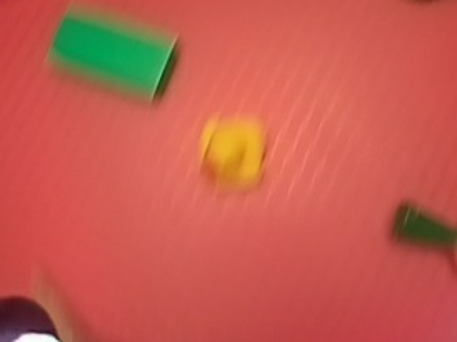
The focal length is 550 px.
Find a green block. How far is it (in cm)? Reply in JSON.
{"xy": [124, 54], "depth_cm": 28.8}
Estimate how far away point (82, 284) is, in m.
0.281
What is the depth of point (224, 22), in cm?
29.9
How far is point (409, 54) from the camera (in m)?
0.291
